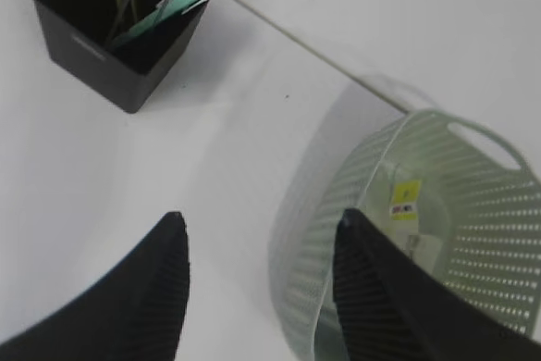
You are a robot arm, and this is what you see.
Measured at the fingertips, my distance to the basket at pixel [469, 213] is 33.4 cm.
